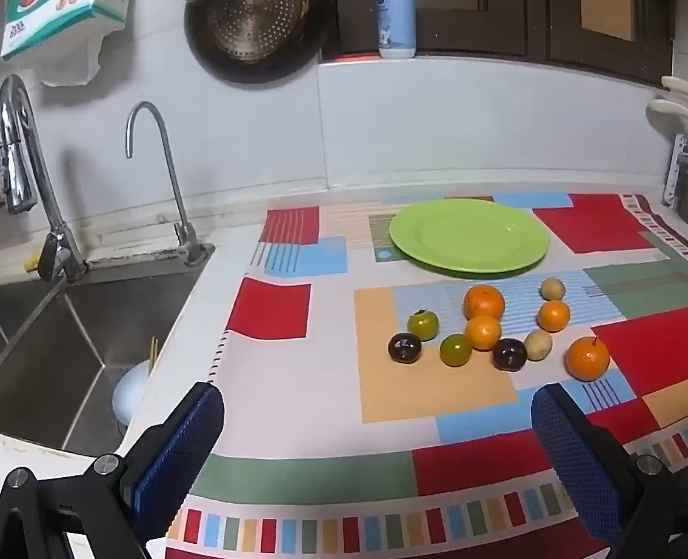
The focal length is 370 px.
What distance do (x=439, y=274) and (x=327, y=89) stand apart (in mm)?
330

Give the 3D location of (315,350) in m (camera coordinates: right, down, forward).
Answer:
(-0.027, 0.067, 0.346)

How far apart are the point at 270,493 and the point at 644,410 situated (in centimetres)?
30.8

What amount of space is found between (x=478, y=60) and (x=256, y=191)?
0.42 metres

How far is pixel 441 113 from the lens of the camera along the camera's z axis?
1.758 ft

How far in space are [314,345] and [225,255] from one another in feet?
0.83

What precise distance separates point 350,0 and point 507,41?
0.28m

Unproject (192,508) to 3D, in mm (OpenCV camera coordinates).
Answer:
(-112, 161, 213)

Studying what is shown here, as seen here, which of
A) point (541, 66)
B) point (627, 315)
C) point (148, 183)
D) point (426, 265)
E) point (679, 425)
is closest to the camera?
point (679, 425)

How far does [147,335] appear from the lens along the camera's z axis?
0.60 m

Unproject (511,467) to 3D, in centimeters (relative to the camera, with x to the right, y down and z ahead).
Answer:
(11.6, 13.3, 21.9)

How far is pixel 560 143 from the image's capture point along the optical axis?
55.2 centimetres

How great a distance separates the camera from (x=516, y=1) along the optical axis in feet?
1.54

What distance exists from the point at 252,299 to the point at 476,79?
0.47 m

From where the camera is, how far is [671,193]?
0.55 m

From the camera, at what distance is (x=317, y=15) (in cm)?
42.6

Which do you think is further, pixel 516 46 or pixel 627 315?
pixel 516 46

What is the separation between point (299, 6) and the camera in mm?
408

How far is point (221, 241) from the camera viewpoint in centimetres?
57.6

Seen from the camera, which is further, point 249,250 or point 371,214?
point 371,214

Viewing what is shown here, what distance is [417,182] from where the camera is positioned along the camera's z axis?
594mm

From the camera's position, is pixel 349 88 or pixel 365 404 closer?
pixel 365 404

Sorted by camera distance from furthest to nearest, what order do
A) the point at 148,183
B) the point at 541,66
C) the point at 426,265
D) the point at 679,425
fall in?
the point at 148,183 > the point at 541,66 > the point at 426,265 > the point at 679,425
